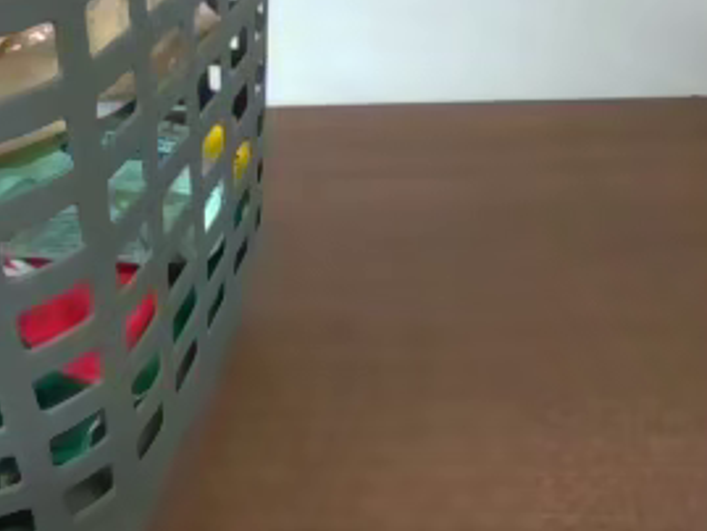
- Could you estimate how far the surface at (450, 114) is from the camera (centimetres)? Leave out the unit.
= 60
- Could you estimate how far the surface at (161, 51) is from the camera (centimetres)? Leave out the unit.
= 24
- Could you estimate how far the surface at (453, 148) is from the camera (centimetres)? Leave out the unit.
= 55
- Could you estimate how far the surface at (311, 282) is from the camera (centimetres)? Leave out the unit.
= 43
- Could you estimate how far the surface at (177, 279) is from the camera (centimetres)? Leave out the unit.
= 29
